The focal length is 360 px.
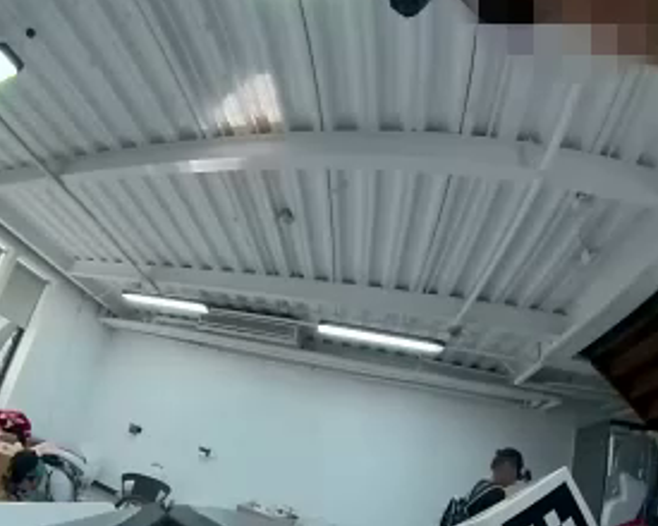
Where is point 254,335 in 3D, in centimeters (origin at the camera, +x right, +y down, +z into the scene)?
(-92.2, 93.9, 461.7)

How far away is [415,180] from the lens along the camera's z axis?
2.588 meters

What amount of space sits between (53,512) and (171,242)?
111.91 inches

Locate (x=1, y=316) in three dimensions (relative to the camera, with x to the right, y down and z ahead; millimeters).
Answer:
(-4002, 538, 3196)

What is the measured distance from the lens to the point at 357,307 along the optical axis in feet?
12.047

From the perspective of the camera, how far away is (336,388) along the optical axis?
4.812 m

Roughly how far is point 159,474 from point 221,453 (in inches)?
38.55

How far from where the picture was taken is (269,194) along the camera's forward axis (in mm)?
2812

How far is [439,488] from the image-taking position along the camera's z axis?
412.4cm

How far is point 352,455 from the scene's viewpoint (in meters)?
4.344

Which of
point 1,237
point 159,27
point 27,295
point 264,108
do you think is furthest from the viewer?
point 27,295

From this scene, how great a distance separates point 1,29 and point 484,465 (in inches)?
241.47

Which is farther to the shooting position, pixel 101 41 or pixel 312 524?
pixel 312 524

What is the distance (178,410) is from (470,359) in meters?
3.939

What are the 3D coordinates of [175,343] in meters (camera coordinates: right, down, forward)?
(-2.290, 1.216, 5.121)

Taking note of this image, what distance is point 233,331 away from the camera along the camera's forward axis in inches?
183.51

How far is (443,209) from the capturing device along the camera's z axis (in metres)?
2.781

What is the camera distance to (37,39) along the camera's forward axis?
1.550 meters

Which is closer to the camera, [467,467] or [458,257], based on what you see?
[458,257]

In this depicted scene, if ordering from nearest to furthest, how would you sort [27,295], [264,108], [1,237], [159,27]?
[159,27], [264,108], [1,237], [27,295]

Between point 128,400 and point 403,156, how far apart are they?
16.171ft

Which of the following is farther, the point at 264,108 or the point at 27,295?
the point at 27,295

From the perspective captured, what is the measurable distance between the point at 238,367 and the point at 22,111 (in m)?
4.135
